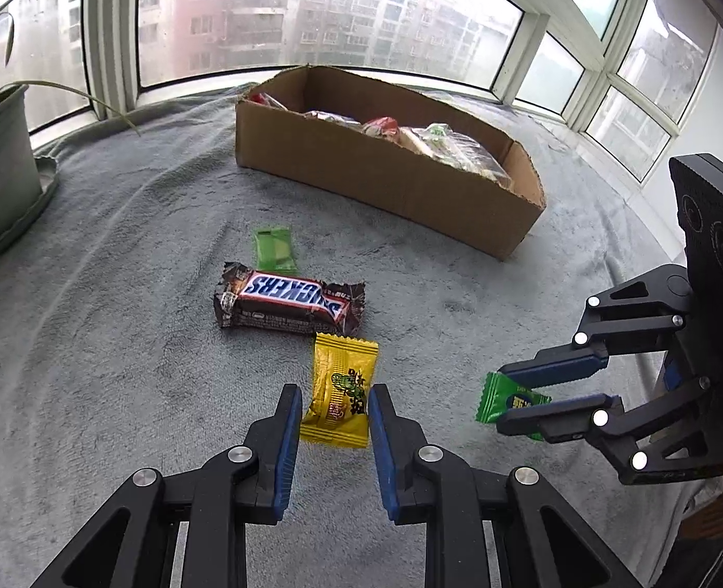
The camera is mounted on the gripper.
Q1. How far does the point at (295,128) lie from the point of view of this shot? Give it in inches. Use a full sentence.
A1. The camera is separated from the point at (295,128) by 8 inches.

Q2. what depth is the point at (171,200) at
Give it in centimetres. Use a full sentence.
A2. The point at (171,200) appears at a camera distance of 20 centimetres.

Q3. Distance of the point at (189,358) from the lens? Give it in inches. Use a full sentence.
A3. From where the picture was taken, the point at (189,358) is about 6 inches away.

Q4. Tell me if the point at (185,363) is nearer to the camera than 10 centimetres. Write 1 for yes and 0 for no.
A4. 0

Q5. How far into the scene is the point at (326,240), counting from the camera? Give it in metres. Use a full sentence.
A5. From the lens, the point at (326,240) is about 0.21 metres away.

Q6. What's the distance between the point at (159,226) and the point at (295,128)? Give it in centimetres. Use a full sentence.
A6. Going straight from the point at (159,226) to the point at (295,128) covers 12 centimetres.

